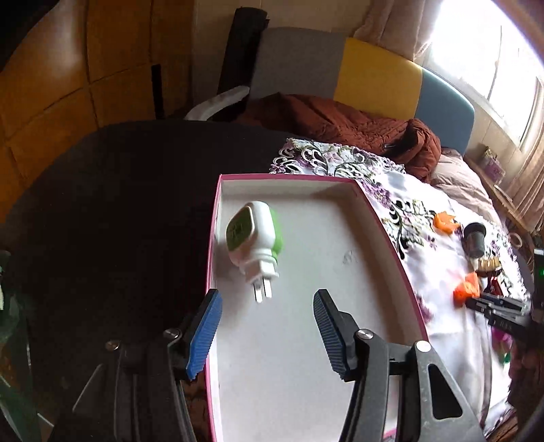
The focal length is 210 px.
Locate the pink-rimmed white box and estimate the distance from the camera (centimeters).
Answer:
(306, 340), 16.2 centimeters

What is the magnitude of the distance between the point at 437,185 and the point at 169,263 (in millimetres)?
765

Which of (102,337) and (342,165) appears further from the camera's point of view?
(342,165)

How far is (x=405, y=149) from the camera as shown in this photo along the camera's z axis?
0.53 meters

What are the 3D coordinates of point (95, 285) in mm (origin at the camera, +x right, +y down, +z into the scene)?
(-190, 53, 169)

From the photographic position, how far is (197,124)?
42.2 centimetres

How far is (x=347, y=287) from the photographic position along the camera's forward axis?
0.20 m

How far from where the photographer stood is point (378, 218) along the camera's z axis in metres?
0.22

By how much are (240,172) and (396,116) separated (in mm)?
820

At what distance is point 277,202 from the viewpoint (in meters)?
0.27

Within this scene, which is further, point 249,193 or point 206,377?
point 249,193

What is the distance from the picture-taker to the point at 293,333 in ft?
0.54

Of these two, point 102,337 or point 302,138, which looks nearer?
point 102,337

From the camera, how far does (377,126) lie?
1.930 feet

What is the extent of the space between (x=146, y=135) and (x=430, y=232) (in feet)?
2.00

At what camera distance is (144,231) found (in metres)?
0.22

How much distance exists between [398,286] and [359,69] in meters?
0.90

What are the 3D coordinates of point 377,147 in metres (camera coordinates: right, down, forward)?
(0.337, -0.277, 0.532)
